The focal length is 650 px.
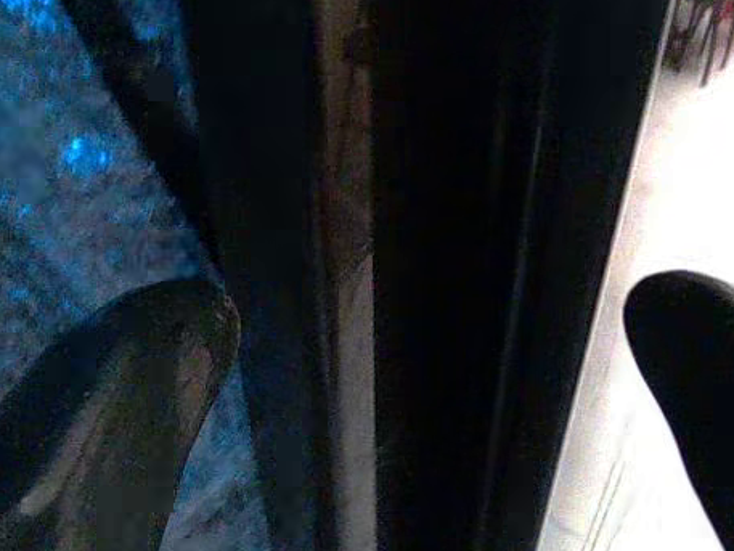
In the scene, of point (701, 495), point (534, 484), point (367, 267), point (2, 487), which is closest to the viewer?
point (2, 487)

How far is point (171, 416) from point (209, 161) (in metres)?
0.044

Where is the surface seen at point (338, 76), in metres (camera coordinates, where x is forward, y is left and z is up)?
(0.094, 0.004, 0.029)

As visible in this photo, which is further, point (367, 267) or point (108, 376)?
point (367, 267)

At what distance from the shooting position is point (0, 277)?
0.434 ft

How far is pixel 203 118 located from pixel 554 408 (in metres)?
0.093

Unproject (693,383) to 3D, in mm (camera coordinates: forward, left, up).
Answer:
(84, -43, -14)

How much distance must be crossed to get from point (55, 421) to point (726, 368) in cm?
7.5

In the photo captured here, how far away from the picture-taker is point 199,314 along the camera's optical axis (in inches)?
3.50

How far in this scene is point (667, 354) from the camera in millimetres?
89

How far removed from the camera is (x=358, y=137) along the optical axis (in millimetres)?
103

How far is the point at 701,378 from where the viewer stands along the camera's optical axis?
8.2 cm

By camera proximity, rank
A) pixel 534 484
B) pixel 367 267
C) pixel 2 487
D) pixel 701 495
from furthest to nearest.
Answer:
pixel 534 484 > pixel 367 267 > pixel 701 495 > pixel 2 487

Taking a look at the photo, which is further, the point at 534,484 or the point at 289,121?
the point at 534,484

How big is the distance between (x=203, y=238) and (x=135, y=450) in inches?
2.64

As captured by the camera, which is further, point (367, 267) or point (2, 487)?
point (367, 267)

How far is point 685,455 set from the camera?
85 mm

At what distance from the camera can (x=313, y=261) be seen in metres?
0.111

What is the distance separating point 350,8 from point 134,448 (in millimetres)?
63

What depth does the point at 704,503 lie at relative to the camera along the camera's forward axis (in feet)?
0.262

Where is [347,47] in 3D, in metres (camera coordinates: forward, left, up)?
(0.093, 0.003, 0.033)

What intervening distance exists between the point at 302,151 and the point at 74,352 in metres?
0.043

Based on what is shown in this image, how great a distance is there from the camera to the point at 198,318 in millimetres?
89
